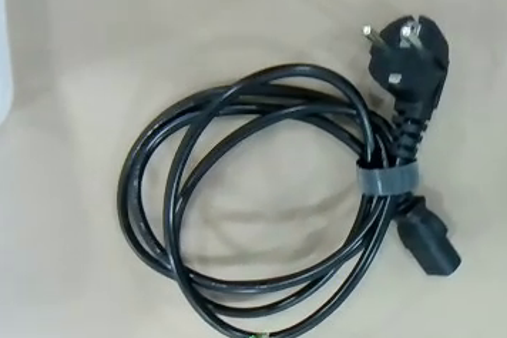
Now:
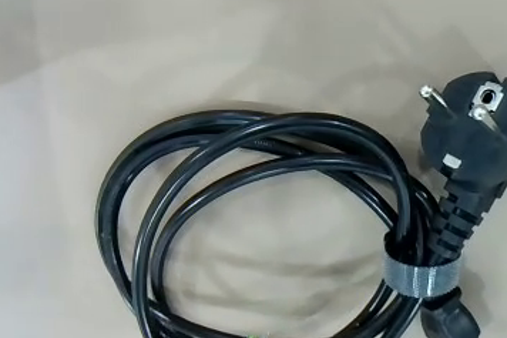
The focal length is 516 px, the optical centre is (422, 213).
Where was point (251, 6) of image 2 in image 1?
[225, 5]
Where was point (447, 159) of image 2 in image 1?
[391, 77]
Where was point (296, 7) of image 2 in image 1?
[259, 0]
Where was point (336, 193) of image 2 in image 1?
[312, 136]
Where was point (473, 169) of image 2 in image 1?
[411, 81]
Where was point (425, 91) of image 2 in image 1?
[366, 30]
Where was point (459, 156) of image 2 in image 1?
[399, 71]
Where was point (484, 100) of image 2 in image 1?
[408, 30]
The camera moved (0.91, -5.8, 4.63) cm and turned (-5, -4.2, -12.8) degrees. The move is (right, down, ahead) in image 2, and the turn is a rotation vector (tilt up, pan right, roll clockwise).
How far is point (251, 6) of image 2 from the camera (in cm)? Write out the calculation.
In image 1: (225, 5)
Lens distortion: too large to triangulate
Estimated depth ≈ 16.0 cm
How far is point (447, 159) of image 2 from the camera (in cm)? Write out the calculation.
In image 1: (391, 77)
Lens distortion: small
Without the rotation = (391, 77) rotated by (5, 4.2, 12.8) degrees = (465, 28)
Shift in y = 28 - 159 = -131 px
Pixels from centre = 28 - 213 = -185 px
Depth = (focal length × move down - pixels from centre × move ahead) / shift = (516 × (-5.8) - (-185) × 4.63) / (-131) = (-2992.8 - (-856.55)) / (-131) = -2136.25 / (-131) = 16.3 cm
